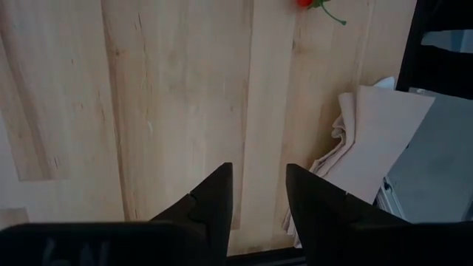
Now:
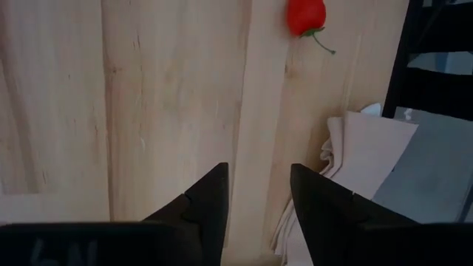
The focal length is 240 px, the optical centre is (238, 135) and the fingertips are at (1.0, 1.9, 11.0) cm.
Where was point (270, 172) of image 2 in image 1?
[281, 152]
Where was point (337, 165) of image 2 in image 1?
[349, 143]
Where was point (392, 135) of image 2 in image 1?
[407, 110]
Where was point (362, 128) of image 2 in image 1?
[375, 104]
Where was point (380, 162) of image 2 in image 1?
[394, 139]
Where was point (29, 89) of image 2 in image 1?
[33, 75]
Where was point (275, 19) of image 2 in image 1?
out of view
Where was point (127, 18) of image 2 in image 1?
out of view
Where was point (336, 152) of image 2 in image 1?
[348, 129]
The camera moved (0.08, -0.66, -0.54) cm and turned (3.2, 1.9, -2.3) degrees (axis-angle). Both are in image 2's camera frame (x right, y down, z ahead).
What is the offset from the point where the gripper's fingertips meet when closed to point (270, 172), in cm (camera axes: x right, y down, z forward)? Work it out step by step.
In image 1: (281, 152)
Lens distortion: small
With the camera's turn undone = (281, 152) rotated by (-3.2, -1.9, 2.3) degrees = (272, 167)
Parallax in y = 167 − 172 = -5 px, too small to triangulate
Estimated depth ≈ 30.3 cm
Right of the camera = (x − centre x) × depth ÷ focal length = (270 − 238) × 30.3 ÷ 240 = 4.0 cm
Down from the camera = (y − centre y) × depth ÷ focal length = (172 − 135) × 30.3 ÷ 240 = 4.7 cm
From the fingertips = (right, down, depth) − fingertips = (4.0, 4.7, 30.3) − (1.0, 1.9, 11.0) = (3.0, 2.8, 19.3) cm
Between the fingers? no
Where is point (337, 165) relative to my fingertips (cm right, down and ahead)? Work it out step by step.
In image 1: (349, 143)
Lens distortion: small
With the camera's turn undone = (349, 143) rotated by (-3.2, -1.9, 2.3) degrees = (339, 160)
Parallax in y = 160 − 165 = -5 px, too small to triangulate
Estimated depth ≈ 27.3 cm
Right of the camera = (x − centre x) × depth ÷ focal length = (337 − 238) × 27.3 ÷ 240 = 11.3 cm
Down from the camera = (y − centre y) × depth ÷ focal length = (165 − 135) × 27.3 ÷ 240 = 3.4 cm
From the fingertips = (right, down, depth) − fingertips = (11.3, 3.4, 27.3) − (1.0, 1.9, 11.0) = (10.3, 1.5, 16.3) cm
Between the fingers? no
